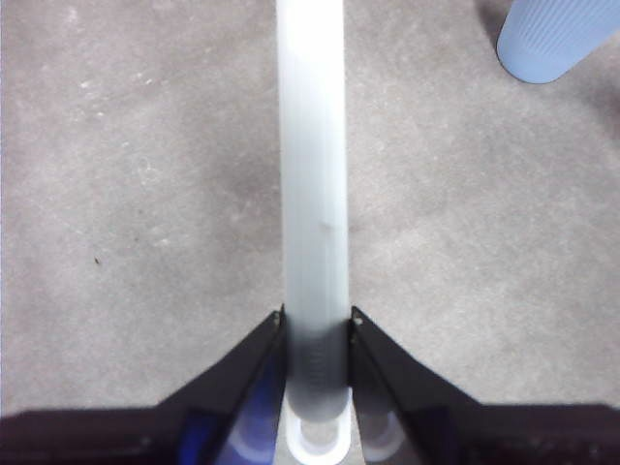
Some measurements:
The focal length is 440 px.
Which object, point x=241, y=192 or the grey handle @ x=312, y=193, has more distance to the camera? Point x=241, y=192
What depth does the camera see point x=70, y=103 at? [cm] Approximately 32.4 cm
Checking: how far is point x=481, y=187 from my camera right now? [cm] Approximately 31.3 cm
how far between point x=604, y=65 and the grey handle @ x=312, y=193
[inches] Approximately 13.4 in
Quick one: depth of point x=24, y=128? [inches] Approximately 12.5 in
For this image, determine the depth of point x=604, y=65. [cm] Approximately 34.0 cm
